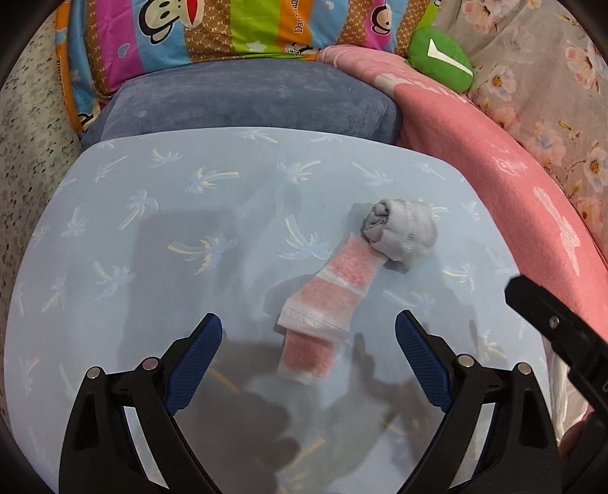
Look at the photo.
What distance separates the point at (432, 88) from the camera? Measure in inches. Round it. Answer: 21 in
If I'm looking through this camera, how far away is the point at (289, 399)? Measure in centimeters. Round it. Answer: 12 cm
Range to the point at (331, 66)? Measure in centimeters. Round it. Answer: 60 cm
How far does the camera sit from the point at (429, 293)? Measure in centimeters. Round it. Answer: 18 cm
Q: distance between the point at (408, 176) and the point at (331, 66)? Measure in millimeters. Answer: 612 mm
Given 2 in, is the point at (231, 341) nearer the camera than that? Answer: no
